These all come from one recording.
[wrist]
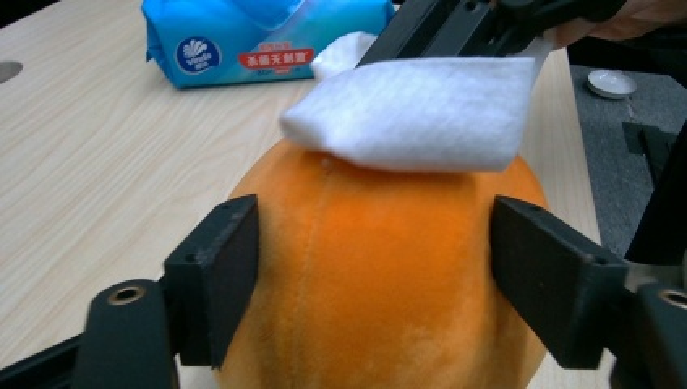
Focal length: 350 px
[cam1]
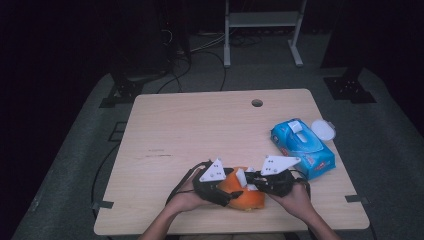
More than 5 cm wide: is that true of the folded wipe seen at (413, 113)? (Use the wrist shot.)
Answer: Nope
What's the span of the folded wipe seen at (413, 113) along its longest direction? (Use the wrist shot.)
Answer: Approximately 5.5 cm
